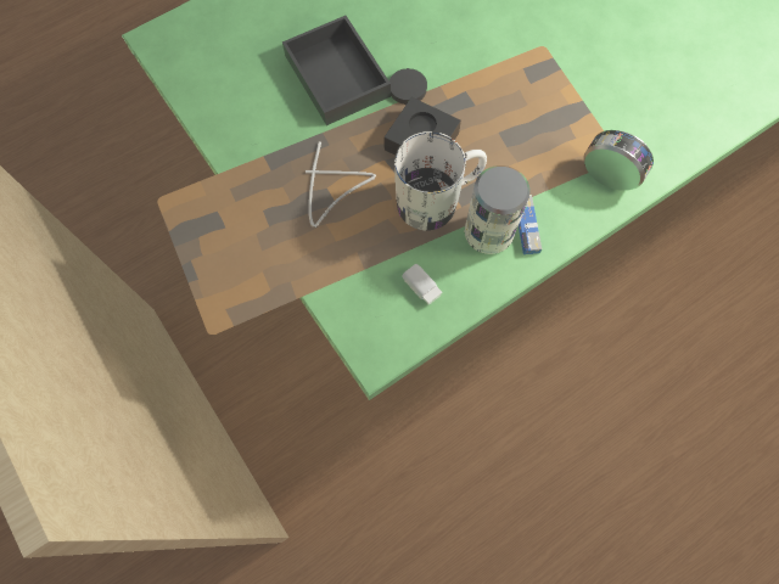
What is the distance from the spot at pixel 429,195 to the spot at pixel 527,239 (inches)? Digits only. 6.3
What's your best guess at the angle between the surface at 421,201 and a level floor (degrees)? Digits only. 89
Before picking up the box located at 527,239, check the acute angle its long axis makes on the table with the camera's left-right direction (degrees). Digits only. 85
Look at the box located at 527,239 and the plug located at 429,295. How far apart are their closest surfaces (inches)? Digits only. 4.9
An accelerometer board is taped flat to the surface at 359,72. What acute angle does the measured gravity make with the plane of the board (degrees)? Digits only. 90
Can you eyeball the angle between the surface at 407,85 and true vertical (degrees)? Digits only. 90
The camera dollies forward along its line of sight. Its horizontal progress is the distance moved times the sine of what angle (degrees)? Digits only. 21
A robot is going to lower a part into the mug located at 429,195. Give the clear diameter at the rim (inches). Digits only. 3.3
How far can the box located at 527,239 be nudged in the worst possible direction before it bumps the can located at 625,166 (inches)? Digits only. 3.3
